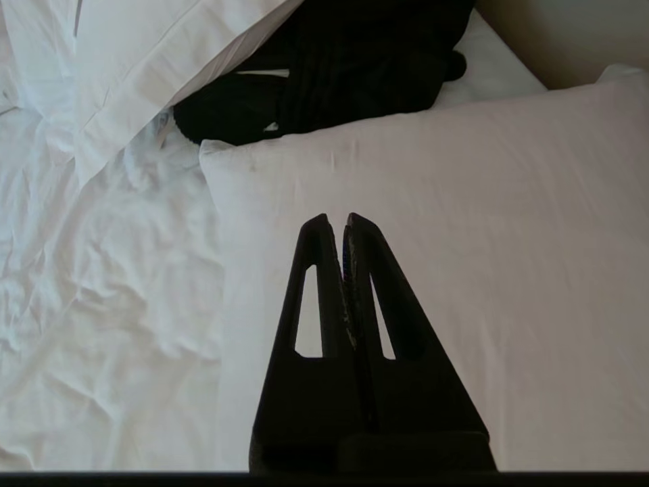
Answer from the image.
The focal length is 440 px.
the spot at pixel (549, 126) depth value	12.8 in.
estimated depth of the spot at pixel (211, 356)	18.0 in.
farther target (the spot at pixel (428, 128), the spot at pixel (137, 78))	The spot at pixel (137, 78).
